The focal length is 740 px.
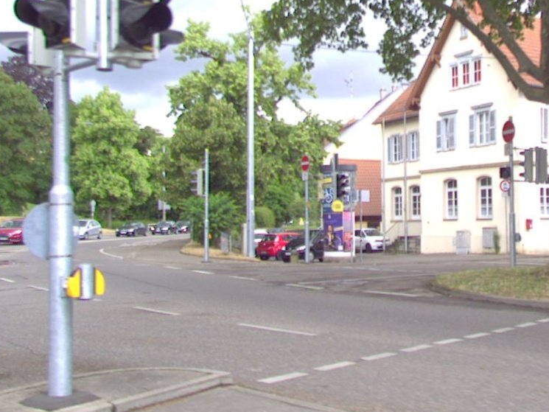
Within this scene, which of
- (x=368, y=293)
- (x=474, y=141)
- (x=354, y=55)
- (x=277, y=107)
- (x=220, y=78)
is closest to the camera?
(x=368, y=293)

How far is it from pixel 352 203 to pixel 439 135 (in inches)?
451

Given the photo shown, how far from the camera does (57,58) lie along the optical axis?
16.0 ft

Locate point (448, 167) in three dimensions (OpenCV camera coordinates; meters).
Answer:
(9.47, -2.04, 38.93)

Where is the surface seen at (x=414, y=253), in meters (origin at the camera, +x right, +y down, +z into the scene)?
(8.15, 2.69, 41.92)

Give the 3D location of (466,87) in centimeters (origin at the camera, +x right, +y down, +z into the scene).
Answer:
(1020, -612, 3796)

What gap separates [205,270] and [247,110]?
13.7 metres

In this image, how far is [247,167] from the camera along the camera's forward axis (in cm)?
3322

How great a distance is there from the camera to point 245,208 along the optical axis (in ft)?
116

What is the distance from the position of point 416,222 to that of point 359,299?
30.7 m

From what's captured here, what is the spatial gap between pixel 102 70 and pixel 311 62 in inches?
720

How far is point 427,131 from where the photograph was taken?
40.7 m

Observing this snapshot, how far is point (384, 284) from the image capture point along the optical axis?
20.1 m

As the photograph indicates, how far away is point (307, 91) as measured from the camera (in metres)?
42.9

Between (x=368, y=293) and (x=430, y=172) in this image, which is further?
(x=430, y=172)

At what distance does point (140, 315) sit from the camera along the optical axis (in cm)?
1308

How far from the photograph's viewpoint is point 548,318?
38.7 feet

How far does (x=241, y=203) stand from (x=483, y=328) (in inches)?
986

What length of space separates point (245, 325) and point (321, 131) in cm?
3263

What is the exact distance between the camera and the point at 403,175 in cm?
4693

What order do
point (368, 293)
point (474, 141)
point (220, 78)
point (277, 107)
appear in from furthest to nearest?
point (277, 107), point (220, 78), point (474, 141), point (368, 293)

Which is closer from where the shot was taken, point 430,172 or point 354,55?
point 354,55

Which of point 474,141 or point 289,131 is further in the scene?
point 289,131
